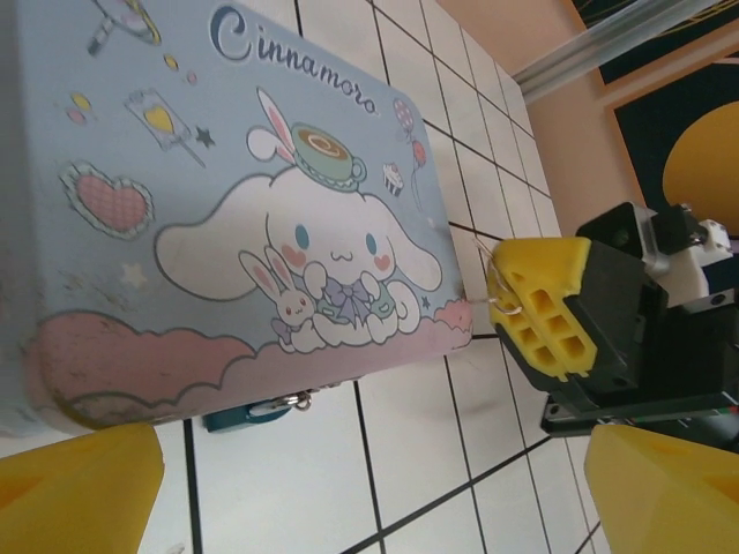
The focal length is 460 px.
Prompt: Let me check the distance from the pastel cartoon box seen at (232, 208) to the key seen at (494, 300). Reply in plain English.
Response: Measured in 3D, the distance from the pastel cartoon box seen at (232, 208) to the key seen at (494, 300) is 13 cm.

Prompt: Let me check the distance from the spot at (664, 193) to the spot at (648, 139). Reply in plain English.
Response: Measured in 3D, the distance from the spot at (664, 193) to the spot at (648, 139) is 8 cm.

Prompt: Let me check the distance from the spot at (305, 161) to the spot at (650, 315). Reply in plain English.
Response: Measured in 3D, the distance from the spot at (305, 161) to the spot at (650, 315) is 17 cm.

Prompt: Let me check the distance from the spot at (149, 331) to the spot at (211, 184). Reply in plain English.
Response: Measured in 3D, the distance from the spot at (149, 331) to the spot at (211, 184) is 4 cm.

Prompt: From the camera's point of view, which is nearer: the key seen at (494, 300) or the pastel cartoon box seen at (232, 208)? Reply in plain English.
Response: Checking the key seen at (494, 300) against the pastel cartoon box seen at (232, 208), the one with less depth is the pastel cartoon box.

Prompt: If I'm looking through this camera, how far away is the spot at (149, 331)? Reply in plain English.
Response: Along the camera's viewing axis, the spot at (149, 331) is 10 cm out.

